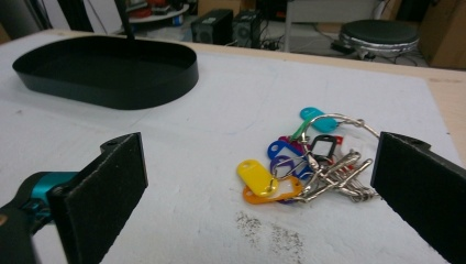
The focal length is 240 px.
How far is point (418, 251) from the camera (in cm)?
15.9
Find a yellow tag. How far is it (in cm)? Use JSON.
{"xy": [254, 174], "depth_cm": 20.6}
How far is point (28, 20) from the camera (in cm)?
164.9
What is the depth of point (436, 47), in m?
1.781
